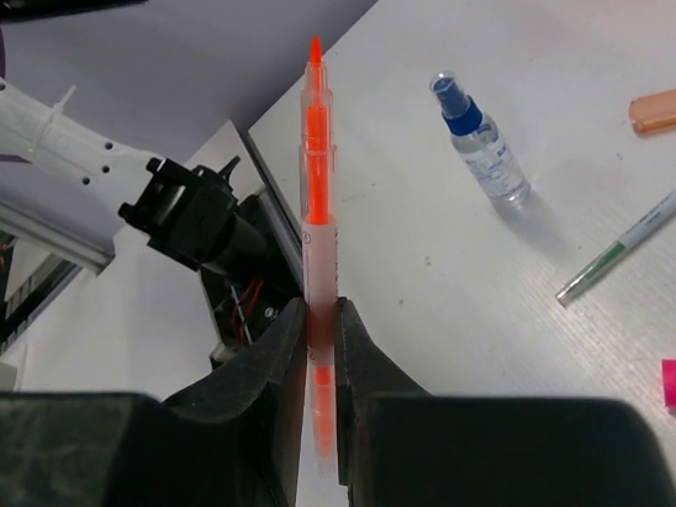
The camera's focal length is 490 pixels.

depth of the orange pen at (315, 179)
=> 12.5 cm
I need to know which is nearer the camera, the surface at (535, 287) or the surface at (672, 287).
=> the surface at (672, 287)
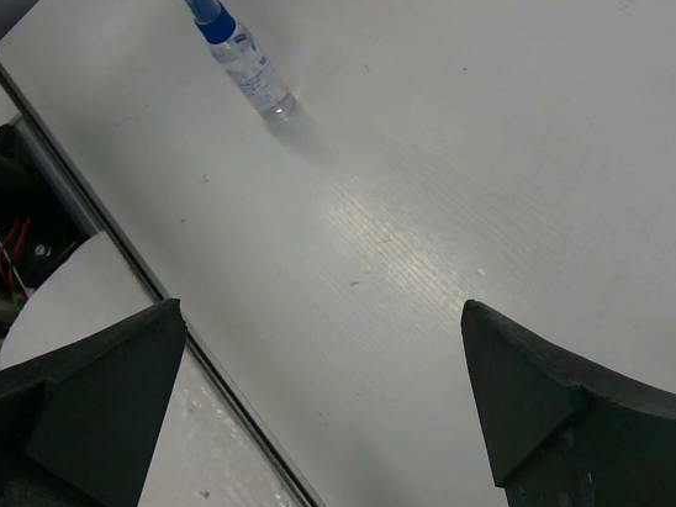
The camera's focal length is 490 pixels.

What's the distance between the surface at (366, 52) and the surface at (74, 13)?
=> 37.6 cm
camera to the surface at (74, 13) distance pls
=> 54.6 cm
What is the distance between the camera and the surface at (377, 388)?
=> 30.5 cm
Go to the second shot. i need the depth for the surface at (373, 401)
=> 30.3 cm
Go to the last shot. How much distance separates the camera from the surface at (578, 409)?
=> 7.5 cm
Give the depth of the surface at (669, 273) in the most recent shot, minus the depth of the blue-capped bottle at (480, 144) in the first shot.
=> -5.1 cm
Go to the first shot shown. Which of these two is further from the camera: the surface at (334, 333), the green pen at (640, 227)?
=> the green pen at (640, 227)
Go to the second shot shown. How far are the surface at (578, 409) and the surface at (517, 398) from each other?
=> 2.7 cm
